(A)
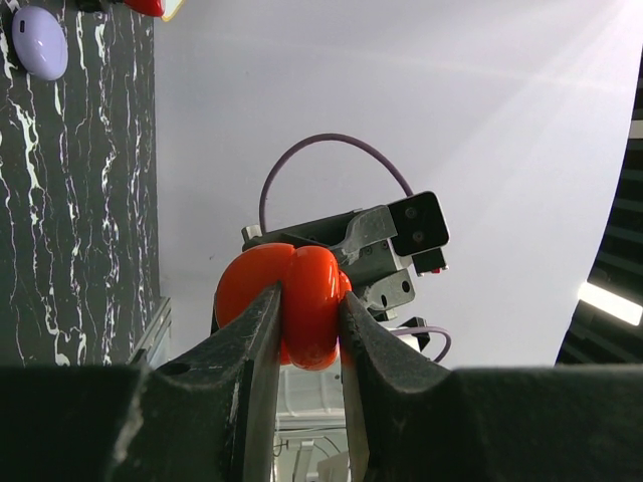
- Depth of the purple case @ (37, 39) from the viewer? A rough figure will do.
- Roughly 28 centimeters from the viewpoint.
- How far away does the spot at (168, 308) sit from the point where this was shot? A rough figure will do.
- About 80 centimeters from the camera.
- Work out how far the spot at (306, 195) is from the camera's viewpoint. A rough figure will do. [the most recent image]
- 78 centimeters or so.
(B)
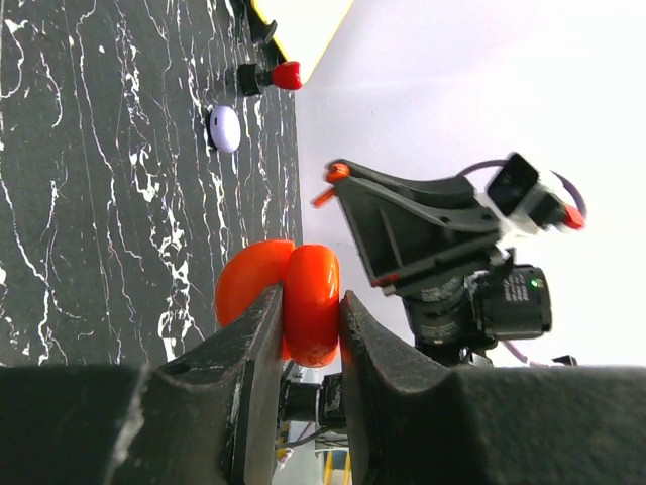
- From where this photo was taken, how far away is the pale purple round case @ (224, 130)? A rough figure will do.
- Approximately 41 centimeters.
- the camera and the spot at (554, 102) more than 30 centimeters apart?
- yes
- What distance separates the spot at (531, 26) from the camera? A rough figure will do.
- It's 72 centimeters away.
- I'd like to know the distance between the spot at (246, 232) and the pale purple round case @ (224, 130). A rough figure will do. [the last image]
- Somewhere around 15 centimeters.
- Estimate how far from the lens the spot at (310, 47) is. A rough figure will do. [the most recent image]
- It's roughly 69 centimeters from the lens.
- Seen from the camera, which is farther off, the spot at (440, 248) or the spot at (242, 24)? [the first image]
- The farther one is the spot at (242, 24).
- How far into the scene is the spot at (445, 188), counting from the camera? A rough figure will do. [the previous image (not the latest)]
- Somewhere near 81 centimeters.
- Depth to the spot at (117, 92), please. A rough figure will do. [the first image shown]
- Its depth is about 49 centimeters.
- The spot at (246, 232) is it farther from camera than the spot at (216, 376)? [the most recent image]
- yes
